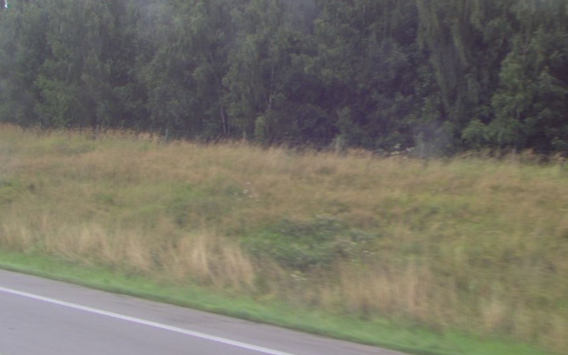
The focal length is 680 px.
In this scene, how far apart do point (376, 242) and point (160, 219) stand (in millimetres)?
8059

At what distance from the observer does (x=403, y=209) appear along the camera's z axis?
21395 millimetres

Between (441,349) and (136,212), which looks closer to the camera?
(441,349)

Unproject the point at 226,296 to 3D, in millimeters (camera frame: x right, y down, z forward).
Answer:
(-1517, 3068, 17921)

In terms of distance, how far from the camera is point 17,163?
34309 millimetres

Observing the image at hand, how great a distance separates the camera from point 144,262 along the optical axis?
20.1 metres

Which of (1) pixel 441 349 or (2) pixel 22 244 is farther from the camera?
(2) pixel 22 244

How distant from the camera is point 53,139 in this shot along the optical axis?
1551 inches

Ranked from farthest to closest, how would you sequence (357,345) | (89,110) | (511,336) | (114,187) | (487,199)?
(89,110)
(114,187)
(487,199)
(511,336)
(357,345)

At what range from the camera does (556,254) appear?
16.9 m

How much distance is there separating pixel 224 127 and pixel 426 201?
2634 cm

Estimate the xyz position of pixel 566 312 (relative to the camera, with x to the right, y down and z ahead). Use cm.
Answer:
(625, 285, 1445)

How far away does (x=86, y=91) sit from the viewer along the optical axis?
5219 cm

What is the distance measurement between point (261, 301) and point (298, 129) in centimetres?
2389

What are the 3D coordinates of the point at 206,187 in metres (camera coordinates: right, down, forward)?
(-2.93, 0.41, 26.09)

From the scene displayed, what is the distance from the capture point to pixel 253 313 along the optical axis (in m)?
13.7

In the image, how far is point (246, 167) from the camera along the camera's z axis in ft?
95.1

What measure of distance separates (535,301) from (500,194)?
7027 mm

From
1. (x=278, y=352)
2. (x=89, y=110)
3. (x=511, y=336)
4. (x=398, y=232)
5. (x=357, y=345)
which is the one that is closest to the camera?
(x=278, y=352)

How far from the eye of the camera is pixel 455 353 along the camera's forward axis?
11.2 meters

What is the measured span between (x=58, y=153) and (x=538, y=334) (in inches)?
1150

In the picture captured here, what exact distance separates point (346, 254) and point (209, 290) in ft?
12.7

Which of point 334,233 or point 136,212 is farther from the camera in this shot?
point 136,212
